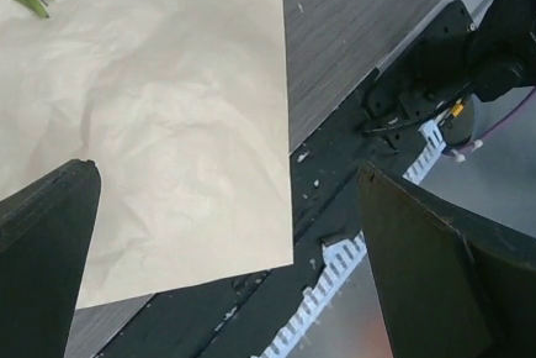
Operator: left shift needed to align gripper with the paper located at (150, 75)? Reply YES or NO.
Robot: YES
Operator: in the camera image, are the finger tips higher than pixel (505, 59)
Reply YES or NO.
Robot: NO
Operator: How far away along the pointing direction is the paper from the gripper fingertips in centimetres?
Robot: 17.7 centimeters
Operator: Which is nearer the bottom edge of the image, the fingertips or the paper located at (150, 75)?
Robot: the fingertips
